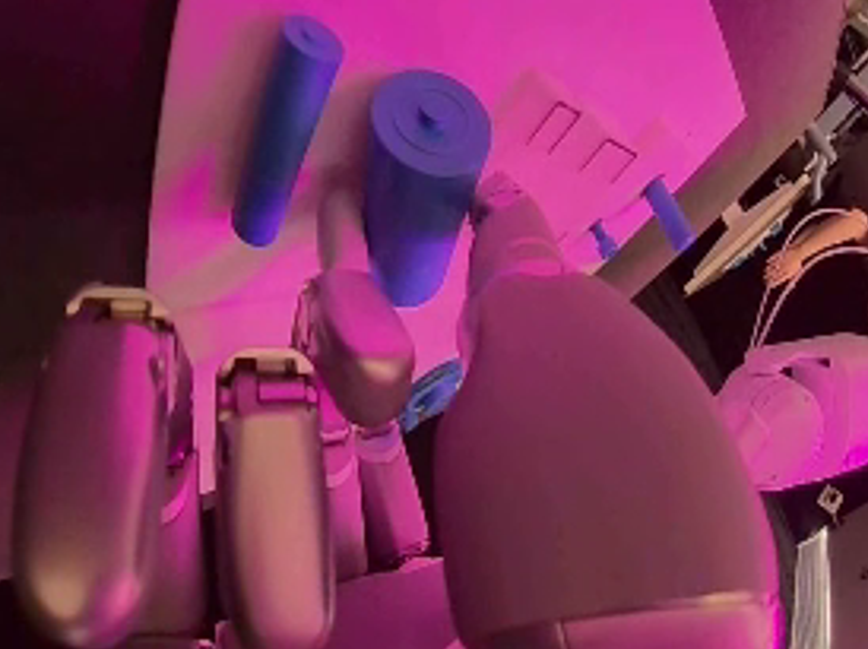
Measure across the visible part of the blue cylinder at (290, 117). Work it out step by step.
Physical span ≈ 4.9 cm
Endpoints: (255, 246), (316, 23)
Apparent span = √((316 − 255)² + (246 − 23)²) = 231 px
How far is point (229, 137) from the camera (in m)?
0.097
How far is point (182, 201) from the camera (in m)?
0.103
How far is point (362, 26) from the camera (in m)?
0.094
